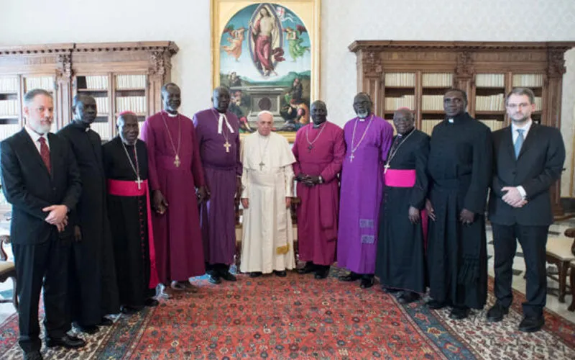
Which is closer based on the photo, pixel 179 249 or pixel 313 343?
pixel 313 343

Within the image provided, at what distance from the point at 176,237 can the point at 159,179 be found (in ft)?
1.86

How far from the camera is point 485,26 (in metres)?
7.70

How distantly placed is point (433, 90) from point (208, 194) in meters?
5.23

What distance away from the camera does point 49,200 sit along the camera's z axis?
8.55ft

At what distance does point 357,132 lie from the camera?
421 centimetres

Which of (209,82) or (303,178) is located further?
(209,82)

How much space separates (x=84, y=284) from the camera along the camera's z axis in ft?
9.85

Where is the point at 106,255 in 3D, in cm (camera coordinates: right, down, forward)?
(-138, 58, 312)

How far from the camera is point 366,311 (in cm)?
348

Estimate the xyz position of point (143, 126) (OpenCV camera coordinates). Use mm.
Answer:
(-1345, -500, 3809)

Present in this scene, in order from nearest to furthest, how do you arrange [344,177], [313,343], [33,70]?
[313,343] < [344,177] < [33,70]

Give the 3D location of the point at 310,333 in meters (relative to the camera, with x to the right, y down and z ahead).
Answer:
(0.17, 1.15, 3.04)

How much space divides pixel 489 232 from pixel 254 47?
5.28 m

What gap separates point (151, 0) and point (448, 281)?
702 centimetres

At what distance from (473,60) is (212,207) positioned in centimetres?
572

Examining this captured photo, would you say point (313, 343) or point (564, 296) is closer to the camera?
point (313, 343)

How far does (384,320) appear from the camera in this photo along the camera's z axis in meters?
3.31

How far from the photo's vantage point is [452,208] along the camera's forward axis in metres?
3.36

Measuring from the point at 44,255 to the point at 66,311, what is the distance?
0.51 meters

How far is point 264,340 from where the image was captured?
295cm

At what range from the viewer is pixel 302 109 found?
25.1 ft

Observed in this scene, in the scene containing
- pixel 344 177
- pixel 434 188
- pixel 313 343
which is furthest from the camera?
pixel 344 177
